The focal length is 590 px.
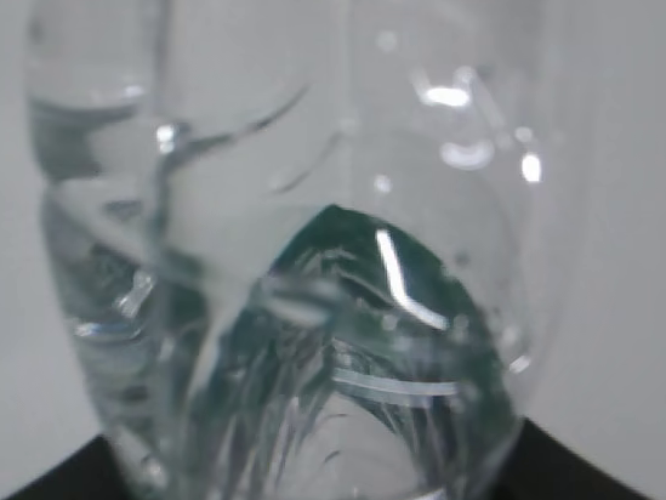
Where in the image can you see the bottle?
(292, 284)

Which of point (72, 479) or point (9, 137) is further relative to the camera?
point (9, 137)

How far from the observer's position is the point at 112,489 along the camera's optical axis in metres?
0.070

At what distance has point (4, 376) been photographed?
0.279 meters

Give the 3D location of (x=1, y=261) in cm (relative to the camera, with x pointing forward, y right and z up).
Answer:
(26.5, -14.8, -0.5)

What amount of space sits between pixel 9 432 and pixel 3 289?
74 millimetres

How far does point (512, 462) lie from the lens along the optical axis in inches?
3.07

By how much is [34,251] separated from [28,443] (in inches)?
3.95

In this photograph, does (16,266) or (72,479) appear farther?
(16,266)

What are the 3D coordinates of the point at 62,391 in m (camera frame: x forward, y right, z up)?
(0.327, -0.149, -0.078)

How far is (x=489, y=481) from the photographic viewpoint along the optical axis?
73mm

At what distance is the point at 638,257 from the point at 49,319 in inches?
13.04

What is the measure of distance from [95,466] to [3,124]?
22.5 centimetres

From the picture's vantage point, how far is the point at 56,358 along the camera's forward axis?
0.317m

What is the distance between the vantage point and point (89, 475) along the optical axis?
0.241 feet

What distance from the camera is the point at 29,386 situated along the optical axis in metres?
0.298

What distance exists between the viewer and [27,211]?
0.905 ft
